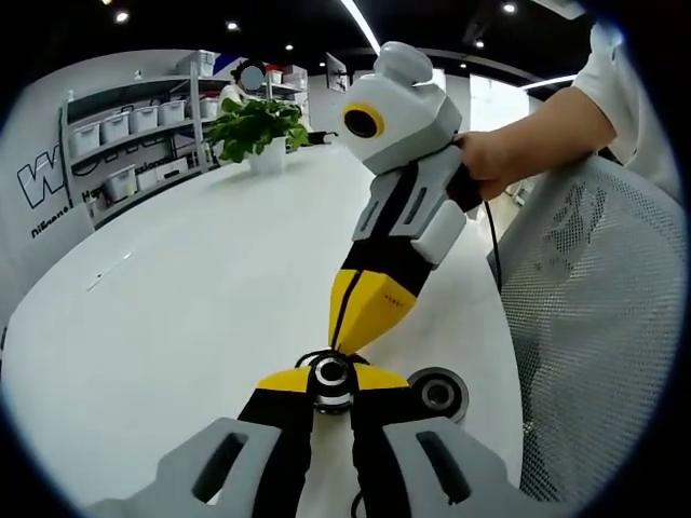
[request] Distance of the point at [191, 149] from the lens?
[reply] 210.0 centimeters
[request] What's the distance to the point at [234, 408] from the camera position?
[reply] 11.5 centimeters
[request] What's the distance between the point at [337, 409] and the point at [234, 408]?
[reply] 6.9 centimeters
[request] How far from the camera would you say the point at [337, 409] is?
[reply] 11.0 centimeters
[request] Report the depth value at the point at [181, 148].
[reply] 198.9 centimeters
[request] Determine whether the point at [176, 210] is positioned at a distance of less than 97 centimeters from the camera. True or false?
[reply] true
